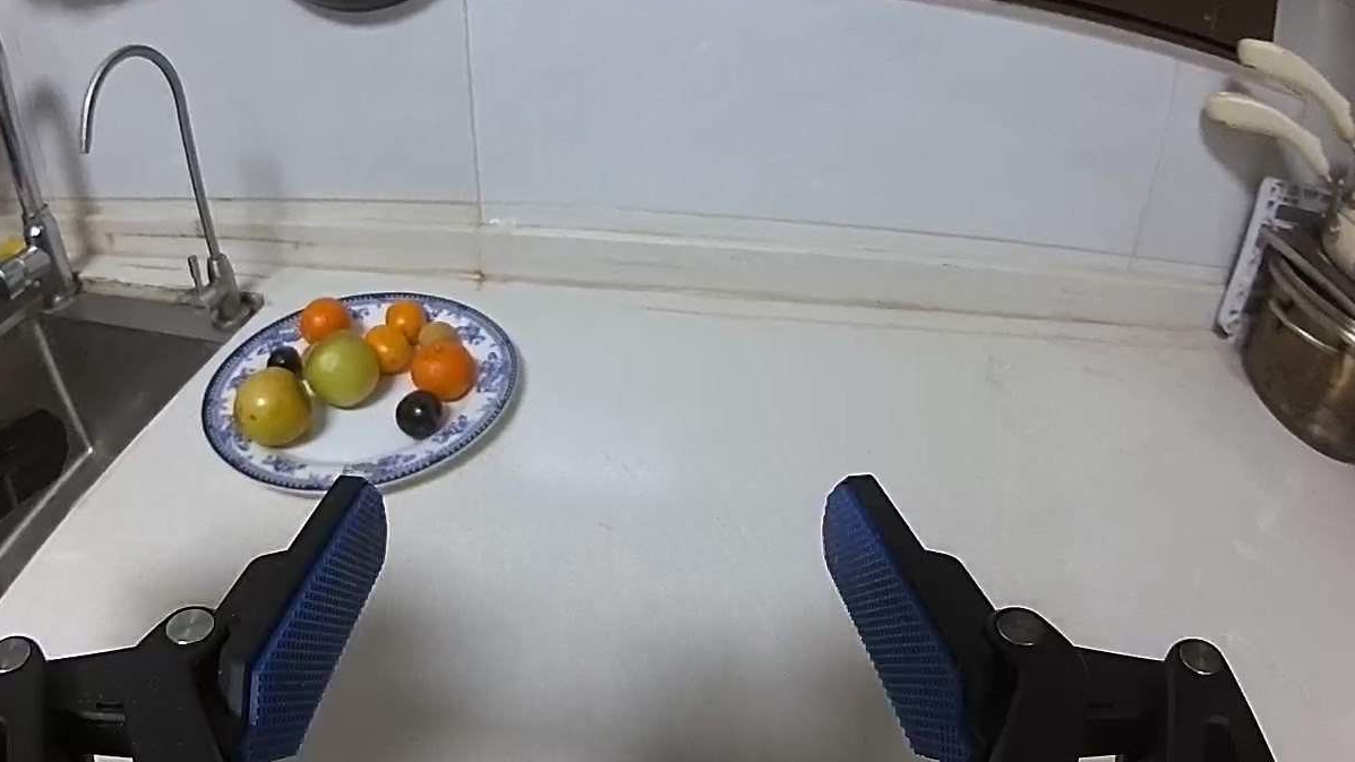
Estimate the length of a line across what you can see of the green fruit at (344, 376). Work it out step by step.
Physical size ≈ 4.7 cm
Edges: (325, 337), (358, 403)
Size in the image = sqrt((358 - 325)^2 + (403 - 337)^2) = 74 px
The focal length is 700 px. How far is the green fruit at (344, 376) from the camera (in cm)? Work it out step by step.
Distance = focal length * physical size / size in the image = 700 * 4.7 / 74 = 44.5 cm
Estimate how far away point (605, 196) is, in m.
0.555
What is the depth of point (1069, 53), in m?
0.428
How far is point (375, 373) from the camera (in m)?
0.429
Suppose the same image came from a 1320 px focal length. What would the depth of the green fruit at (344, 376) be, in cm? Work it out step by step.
Distance = focal length * physical size / size in the image = 1320 * 4.7 / 74 = 83.8 cm
